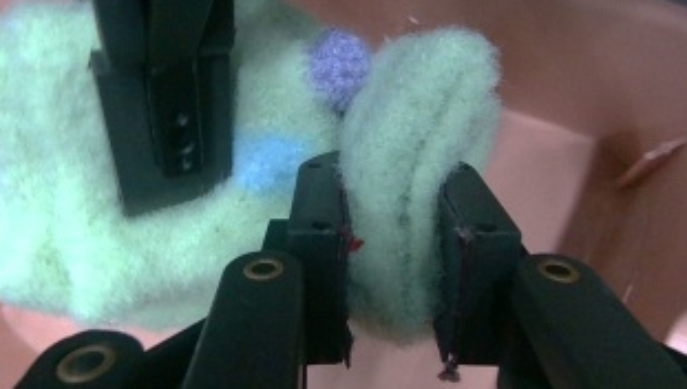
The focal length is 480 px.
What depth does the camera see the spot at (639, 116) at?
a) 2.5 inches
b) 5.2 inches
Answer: b) 5.2 inches
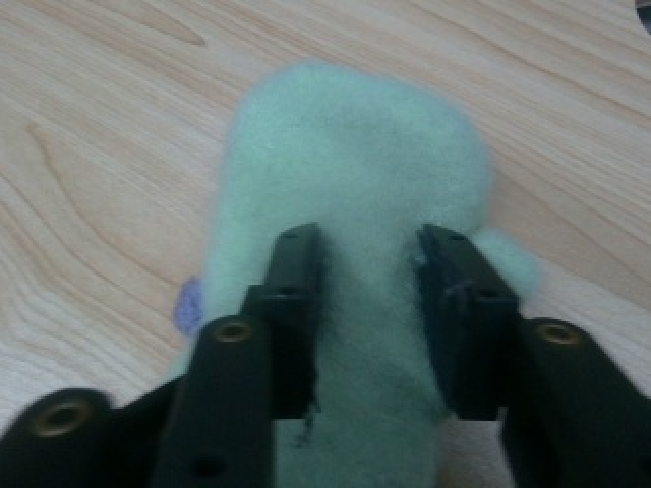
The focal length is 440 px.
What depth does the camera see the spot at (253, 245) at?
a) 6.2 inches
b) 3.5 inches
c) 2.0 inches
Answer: b) 3.5 inches
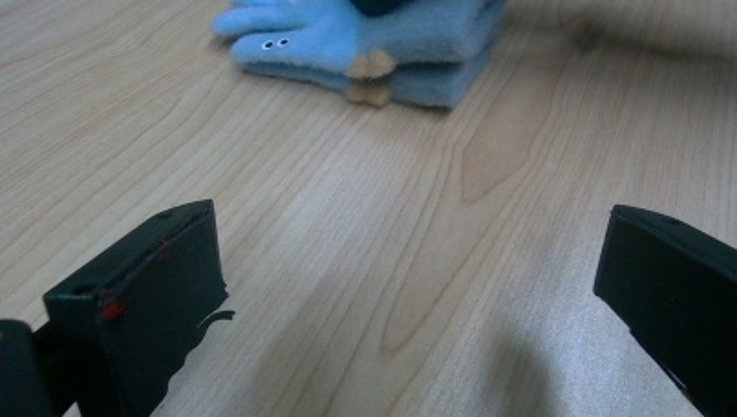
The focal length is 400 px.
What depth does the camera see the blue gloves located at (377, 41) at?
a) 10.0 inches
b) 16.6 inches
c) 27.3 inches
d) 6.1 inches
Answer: d) 6.1 inches
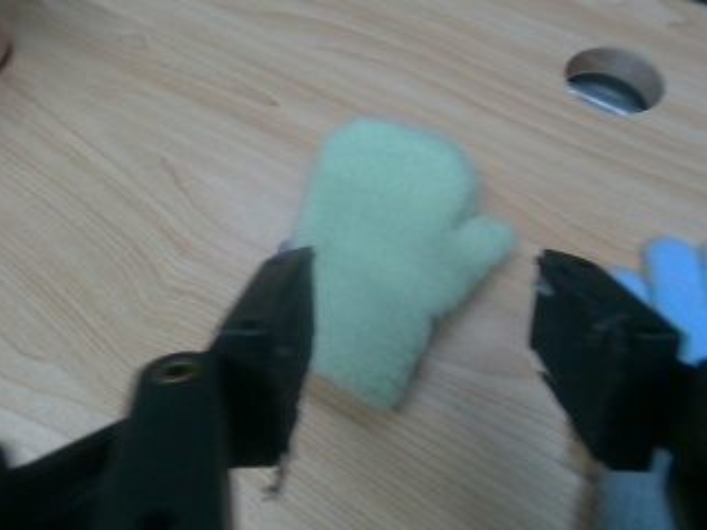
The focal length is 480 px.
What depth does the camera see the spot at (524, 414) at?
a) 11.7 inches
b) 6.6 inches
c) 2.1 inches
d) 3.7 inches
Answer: b) 6.6 inches
